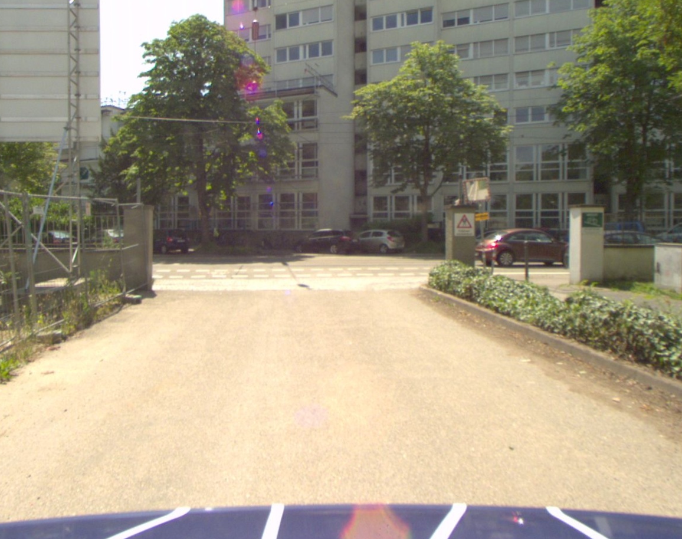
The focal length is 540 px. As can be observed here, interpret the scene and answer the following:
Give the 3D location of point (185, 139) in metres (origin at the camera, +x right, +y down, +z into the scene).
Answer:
(-8.54, -7.00, 27.84)

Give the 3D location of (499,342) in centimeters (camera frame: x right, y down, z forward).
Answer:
(207, 97, 761)

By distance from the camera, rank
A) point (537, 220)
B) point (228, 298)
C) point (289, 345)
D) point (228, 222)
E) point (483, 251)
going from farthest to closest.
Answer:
1. point (537, 220)
2. point (228, 222)
3. point (483, 251)
4. point (228, 298)
5. point (289, 345)

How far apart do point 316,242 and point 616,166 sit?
68.8 ft

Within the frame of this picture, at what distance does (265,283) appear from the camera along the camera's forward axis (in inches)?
661

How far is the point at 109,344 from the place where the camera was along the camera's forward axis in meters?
7.28

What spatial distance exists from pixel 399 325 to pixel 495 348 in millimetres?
2014

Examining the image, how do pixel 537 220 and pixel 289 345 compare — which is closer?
pixel 289 345

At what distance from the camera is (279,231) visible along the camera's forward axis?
39520 mm

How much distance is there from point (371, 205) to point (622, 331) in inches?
1589

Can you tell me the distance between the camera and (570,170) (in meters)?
46.6

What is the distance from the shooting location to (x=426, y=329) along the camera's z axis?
8637 millimetres

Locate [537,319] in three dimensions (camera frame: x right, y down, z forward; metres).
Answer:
(2.60, 0.66, 7.74)

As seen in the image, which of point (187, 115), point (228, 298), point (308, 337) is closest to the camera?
point (308, 337)

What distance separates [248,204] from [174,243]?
37.5ft

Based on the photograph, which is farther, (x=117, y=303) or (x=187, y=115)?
(x=187, y=115)

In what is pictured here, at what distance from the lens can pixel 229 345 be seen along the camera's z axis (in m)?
7.36

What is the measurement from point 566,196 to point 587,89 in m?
8.78

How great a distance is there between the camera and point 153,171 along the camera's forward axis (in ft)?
101

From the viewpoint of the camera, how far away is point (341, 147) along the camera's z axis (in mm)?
43106

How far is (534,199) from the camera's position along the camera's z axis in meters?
43.4

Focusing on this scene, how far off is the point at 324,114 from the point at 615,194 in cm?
2413

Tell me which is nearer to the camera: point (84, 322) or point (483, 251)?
point (84, 322)
